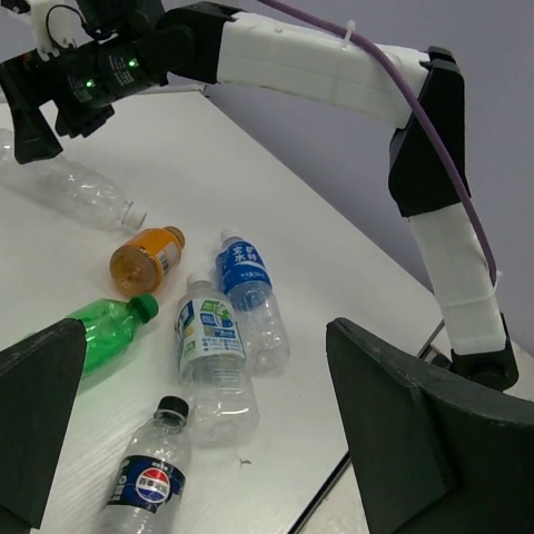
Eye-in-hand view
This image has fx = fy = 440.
Q: Were the green-white label at pixel 205,328 and the green bottle at pixel 111,322 swapped, would the camera then see the green bottle at pixel 111,322 to the right or left of the green-white label at pixel 205,328?
A: right
Q: To list the green-white label at pixel 205,328 ahead of the green bottle at pixel 111,322 when naming things across the image from one edge to the other, which edge, left or right, do you begin at?
A: right
